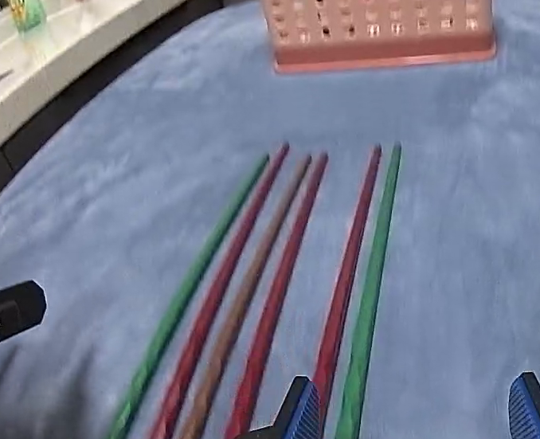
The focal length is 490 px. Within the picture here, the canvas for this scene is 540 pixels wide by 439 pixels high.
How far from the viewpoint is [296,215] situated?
257mm

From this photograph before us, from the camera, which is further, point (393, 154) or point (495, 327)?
point (393, 154)

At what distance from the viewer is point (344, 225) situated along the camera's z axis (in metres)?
0.243

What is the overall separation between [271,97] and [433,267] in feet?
0.720

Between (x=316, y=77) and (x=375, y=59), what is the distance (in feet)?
0.161

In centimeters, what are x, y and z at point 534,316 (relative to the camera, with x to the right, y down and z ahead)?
(10.3, 3.8, 17.1)

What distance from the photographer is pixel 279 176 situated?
11.48 inches

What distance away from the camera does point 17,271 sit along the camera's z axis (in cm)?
31.2

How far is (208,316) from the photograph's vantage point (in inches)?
8.72

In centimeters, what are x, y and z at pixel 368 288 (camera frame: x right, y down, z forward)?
(4.2, 3.0, 20.7)

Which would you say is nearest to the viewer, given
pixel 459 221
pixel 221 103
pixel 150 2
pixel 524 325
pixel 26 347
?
pixel 524 325

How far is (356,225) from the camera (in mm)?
239

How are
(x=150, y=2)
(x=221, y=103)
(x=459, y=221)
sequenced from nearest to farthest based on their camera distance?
(x=459, y=221) < (x=221, y=103) < (x=150, y=2)

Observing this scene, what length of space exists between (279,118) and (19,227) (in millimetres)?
221

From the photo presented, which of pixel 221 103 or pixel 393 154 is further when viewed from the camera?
pixel 221 103

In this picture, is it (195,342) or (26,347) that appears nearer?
(195,342)

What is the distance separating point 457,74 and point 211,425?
291 mm

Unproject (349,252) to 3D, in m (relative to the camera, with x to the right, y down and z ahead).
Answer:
(0.037, 0.015, 0.226)

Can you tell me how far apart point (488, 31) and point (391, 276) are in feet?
0.795

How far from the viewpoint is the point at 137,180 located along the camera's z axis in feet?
1.122

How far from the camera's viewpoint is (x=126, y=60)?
0.654 meters

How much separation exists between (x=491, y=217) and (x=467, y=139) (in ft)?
0.230

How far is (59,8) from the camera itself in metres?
0.987
